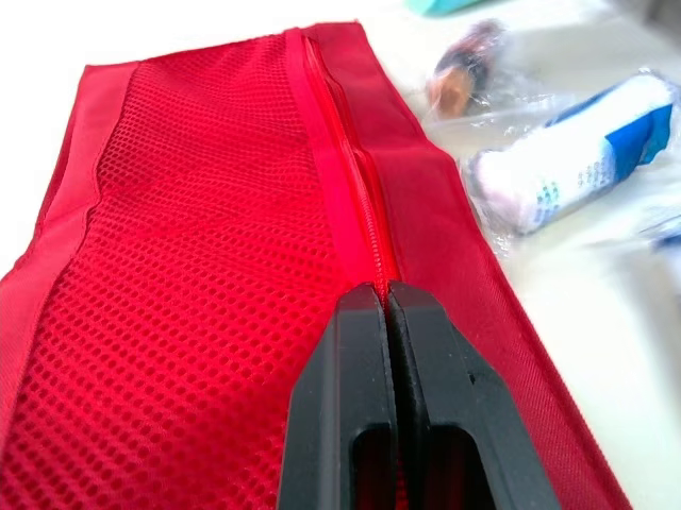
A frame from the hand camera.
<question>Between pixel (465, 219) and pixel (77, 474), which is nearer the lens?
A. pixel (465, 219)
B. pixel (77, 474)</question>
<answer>B.</answer>
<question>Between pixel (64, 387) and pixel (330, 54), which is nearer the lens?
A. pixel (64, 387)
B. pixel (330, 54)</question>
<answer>A.</answer>
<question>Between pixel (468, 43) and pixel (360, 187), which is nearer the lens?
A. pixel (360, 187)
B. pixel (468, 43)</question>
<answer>A.</answer>
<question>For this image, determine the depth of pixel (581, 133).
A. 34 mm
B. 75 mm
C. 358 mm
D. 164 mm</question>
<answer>D.</answer>
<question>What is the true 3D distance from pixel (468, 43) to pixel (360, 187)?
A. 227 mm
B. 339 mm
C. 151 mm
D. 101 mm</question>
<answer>C.</answer>
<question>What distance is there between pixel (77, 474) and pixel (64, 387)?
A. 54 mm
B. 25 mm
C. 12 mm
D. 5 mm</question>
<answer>B.</answer>
